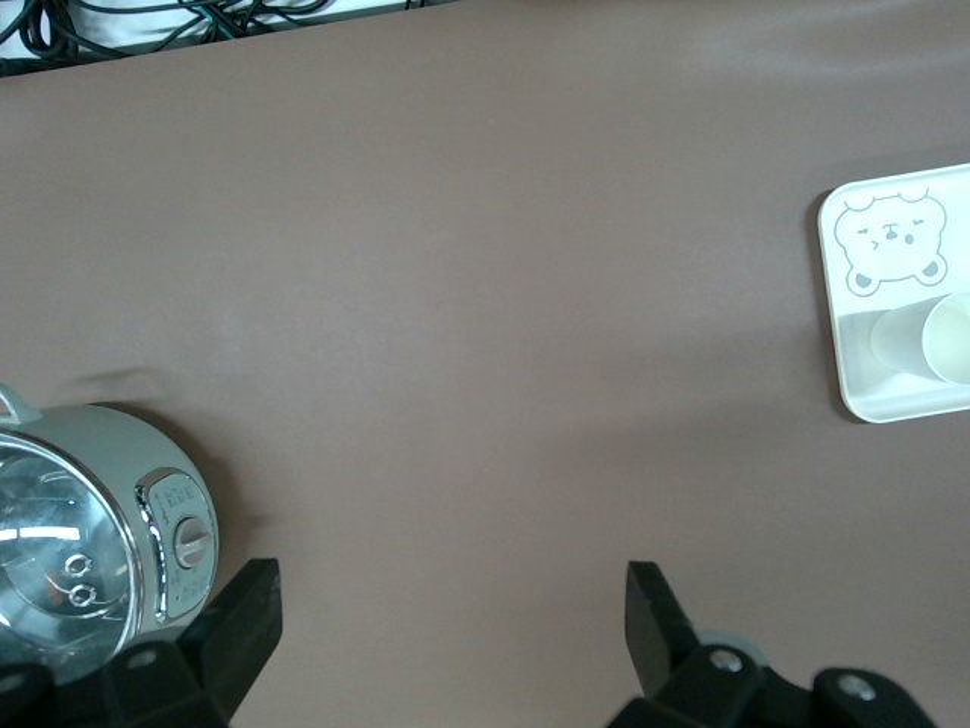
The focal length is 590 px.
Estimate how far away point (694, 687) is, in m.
0.099
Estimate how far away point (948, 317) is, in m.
0.456
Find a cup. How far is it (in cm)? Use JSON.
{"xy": [920, 340], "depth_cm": 46.0}
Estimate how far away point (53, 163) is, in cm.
55.3
